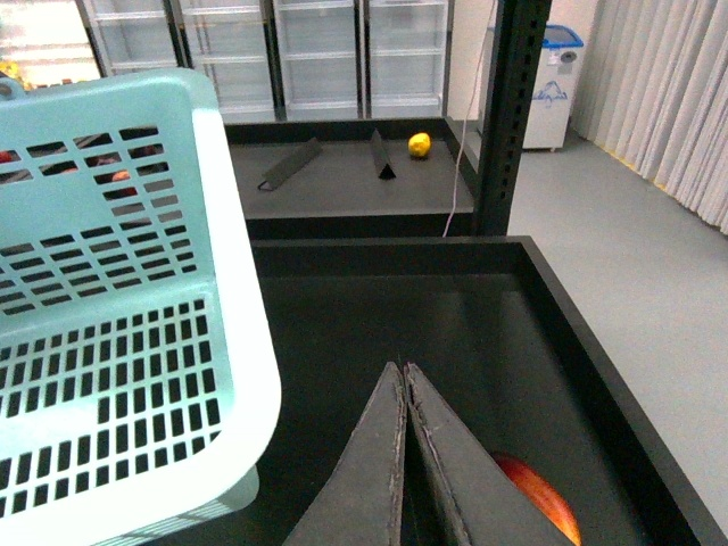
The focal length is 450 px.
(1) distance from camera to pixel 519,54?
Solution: 69 centimetres
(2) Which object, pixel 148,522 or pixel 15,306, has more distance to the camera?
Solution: pixel 15,306
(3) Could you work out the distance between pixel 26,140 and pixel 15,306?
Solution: 16 centimetres
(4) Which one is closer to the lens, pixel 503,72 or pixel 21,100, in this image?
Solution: pixel 21,100
